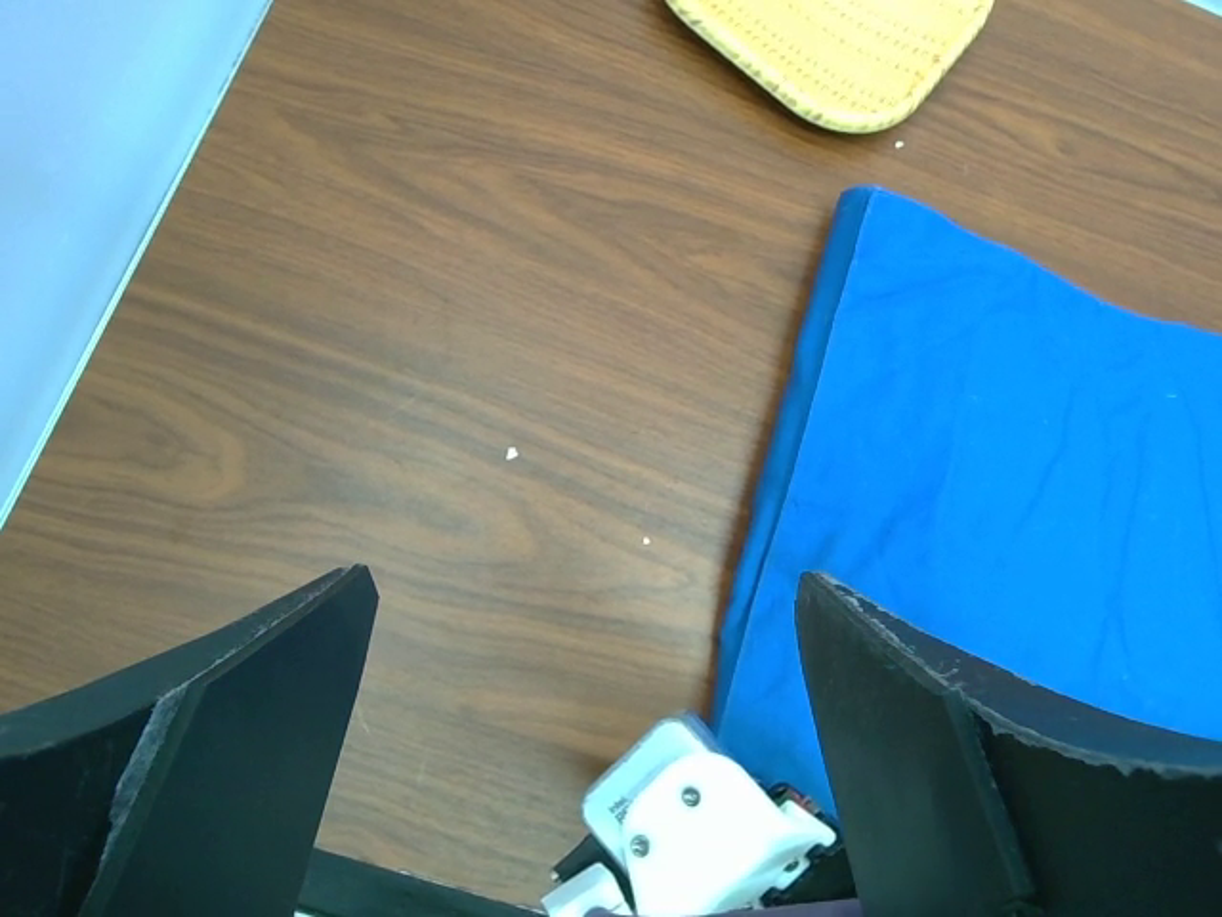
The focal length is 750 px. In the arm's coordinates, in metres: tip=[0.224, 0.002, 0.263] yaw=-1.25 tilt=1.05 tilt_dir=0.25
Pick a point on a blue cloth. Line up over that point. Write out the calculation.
Blue cloth: pixel (995, 457)
Spot straight below the gripper: (541, 605)
Offset right in the picture ≈ 0.236 m
Offset up in the picture ≈ 0.077 m
Picture right, in the arm's axes = (cos(yaw), sin(yaw)) = (cos(-1.25), sin(-1.25)) = (0.315, -0.949)
Picture up, in the arm's axes = (-sin(yaw), cos(yaw)) = (0.949, 0.315)
Move = offset right × picture right + offset up × picture up = 0.236 × (0.315, -0.949) + 0.077 × (0.949, 0.315) = (0.147, -0.200) m
Goal = tip + move = (0.224, 0.002) + (0.147, -0.200) = (0.371, -0.198) m
Length of the move = √(0.147² + (-0.200)²) = 0.248 m
Lined up to begin with (within 0.02 m)? 0.248 ≥ 0.02, so no
